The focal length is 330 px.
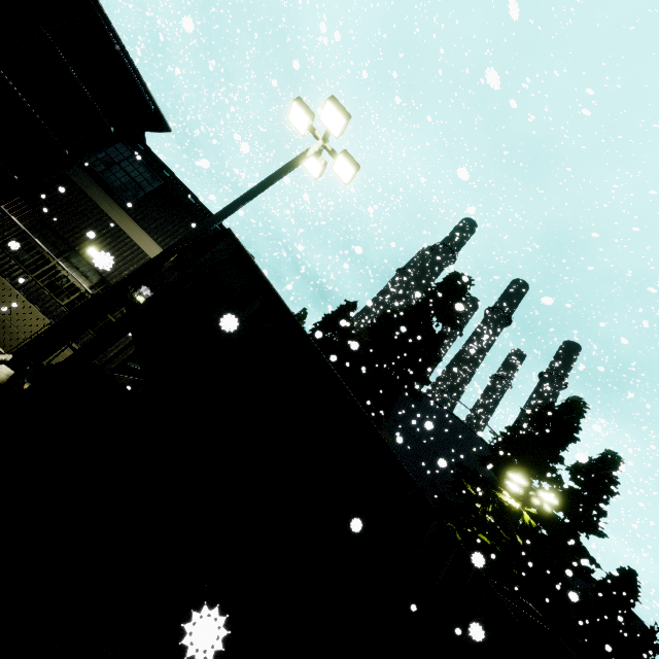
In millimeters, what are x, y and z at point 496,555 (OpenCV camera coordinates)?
(7209, 9737, 14195)

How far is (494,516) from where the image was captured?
1734cm

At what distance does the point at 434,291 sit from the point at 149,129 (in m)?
20.2

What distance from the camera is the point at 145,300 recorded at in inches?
120

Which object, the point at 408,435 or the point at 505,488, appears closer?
the point at 505,488

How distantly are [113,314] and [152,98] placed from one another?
1012 cm

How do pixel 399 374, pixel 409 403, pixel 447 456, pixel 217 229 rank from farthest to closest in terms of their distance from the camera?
pixel 409 403, pixel 447 456, pixel 399 374, pixel 217 229

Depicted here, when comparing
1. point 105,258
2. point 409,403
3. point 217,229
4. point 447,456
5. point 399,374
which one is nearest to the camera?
point 105,258

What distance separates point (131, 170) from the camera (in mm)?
11805

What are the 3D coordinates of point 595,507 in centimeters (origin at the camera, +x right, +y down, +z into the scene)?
(1566, 1045, 1939)

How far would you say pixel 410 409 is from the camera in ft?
78.2

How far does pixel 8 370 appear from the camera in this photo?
4641 millimetres

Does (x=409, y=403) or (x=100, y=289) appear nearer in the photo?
(x=100, y=289)

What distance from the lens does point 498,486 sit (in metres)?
16.0

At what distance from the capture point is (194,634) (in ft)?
4.77

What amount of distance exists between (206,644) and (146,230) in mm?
12571

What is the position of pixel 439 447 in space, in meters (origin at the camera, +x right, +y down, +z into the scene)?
(7.48, 8.05, 22.48)

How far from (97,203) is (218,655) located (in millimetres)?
12631

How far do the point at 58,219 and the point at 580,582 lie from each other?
4260 centimetres

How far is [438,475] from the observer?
2177 cm

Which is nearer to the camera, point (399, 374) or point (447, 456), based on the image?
point (399, 374)

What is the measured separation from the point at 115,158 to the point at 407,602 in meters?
15.4

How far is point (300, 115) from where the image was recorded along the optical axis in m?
8.87
